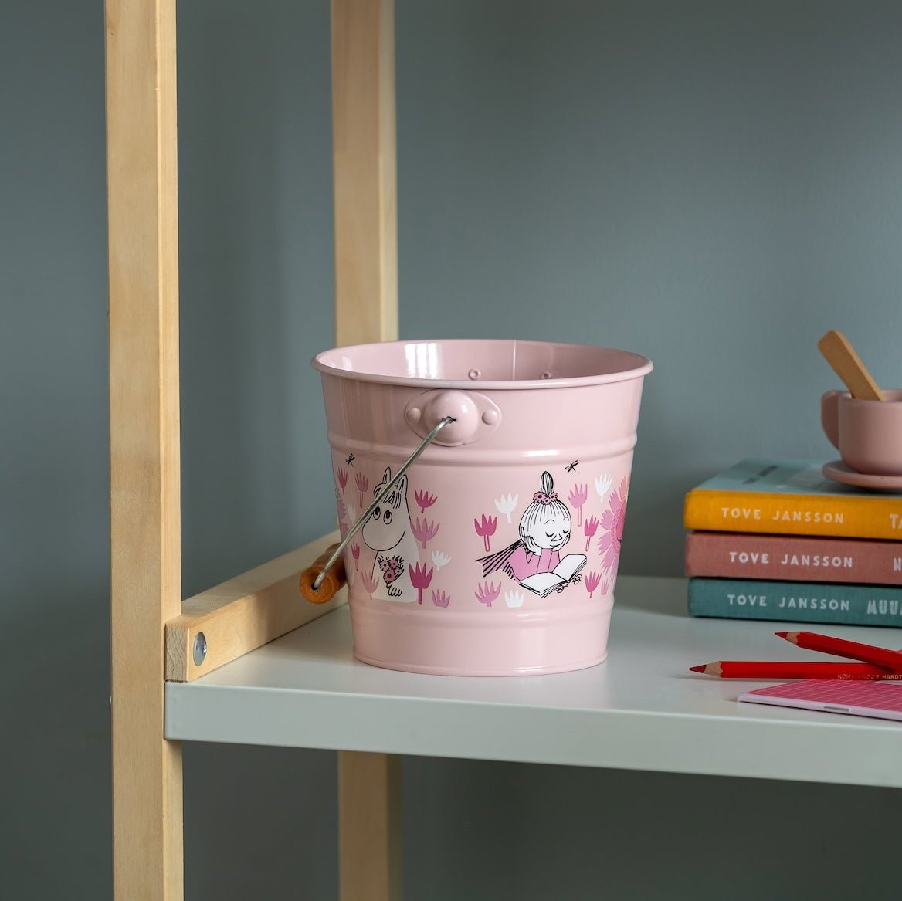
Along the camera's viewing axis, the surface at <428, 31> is 115.5cm out.
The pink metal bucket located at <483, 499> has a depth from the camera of 82.0cm.
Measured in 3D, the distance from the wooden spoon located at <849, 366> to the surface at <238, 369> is 42.9cm.
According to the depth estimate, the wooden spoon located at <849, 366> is 97.4cm from the camera.
